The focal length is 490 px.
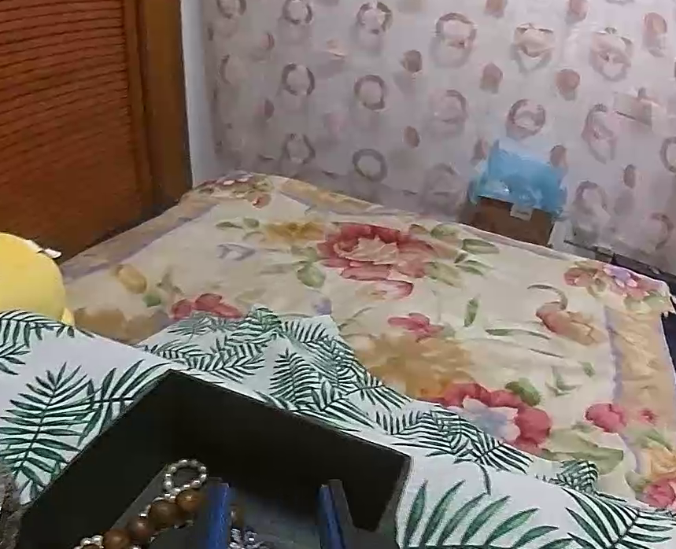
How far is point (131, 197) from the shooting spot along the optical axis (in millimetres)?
1253

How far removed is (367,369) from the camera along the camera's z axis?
74.6 cm

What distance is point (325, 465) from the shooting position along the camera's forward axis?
20.2 centimetres

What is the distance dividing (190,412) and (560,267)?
44.52 inches

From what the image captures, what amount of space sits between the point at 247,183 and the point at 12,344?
1.124 meters

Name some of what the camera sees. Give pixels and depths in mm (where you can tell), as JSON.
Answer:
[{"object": "bangle", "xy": [5, 514]}, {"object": "floral bedspread", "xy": [434, 302], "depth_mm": 971}]

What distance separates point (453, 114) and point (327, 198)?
82.5 centimetres

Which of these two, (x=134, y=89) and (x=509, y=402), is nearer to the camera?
(x=509, y=402)

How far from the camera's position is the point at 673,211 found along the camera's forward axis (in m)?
1.626

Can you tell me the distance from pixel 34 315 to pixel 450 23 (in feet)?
6.081

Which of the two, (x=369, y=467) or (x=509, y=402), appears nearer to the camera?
(x=369, y=467)

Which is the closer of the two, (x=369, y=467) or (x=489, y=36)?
(x=369, y=467)

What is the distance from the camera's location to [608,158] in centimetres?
169.4

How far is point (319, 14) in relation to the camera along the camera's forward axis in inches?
72.83

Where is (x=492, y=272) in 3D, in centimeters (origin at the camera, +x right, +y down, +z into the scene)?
(36.3, -1.5, 110.8)

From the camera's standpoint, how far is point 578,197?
5.927 ft

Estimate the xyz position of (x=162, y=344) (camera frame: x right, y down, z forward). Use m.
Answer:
(-0.284, 0.109, 0.747)

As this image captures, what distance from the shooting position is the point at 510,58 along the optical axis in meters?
1.705
